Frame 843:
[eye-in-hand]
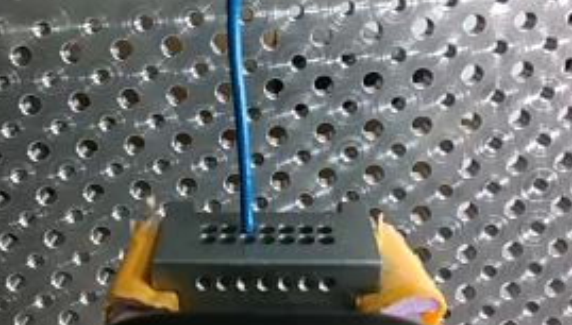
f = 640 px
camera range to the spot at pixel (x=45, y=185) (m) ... 0.269
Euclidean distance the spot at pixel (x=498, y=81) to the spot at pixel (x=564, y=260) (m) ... 0.089
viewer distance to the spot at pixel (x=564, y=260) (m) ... 0.293
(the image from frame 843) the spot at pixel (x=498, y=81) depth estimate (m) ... 0.265
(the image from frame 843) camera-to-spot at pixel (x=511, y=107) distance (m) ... 0.269
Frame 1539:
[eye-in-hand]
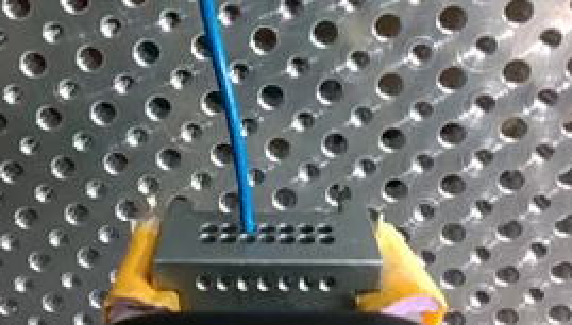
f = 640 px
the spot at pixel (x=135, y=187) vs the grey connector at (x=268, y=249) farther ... spot at pixel (x=135, y=187)
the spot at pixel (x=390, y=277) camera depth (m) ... 0.120
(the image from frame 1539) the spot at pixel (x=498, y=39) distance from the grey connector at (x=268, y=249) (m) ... 0.130
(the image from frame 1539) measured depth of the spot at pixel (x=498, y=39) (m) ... 0.209
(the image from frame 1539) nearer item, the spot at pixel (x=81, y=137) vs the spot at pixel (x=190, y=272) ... spot at pixel (x=190, y=272)
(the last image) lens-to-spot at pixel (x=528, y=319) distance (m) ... 0.257
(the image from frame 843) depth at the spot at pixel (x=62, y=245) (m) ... 0.278
